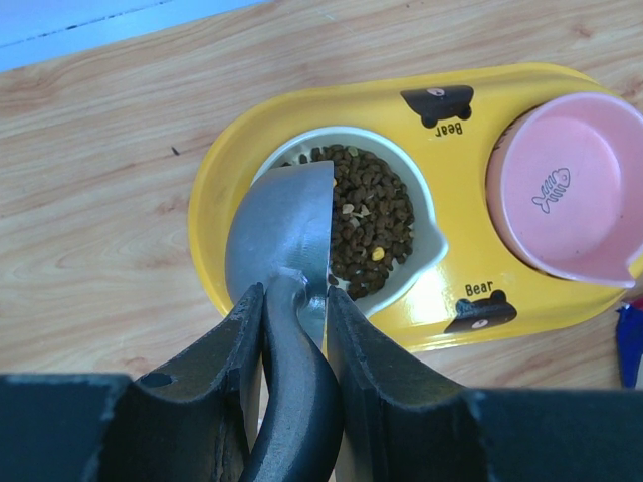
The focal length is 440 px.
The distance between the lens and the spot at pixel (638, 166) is 324 millimetres.
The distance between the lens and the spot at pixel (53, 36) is 316 millimetres.
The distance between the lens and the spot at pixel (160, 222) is 322 millimetres.
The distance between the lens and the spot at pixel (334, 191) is 299 millimetres.
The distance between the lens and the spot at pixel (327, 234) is 152 millimetres.
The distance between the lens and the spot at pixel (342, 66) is 340 millimetres.
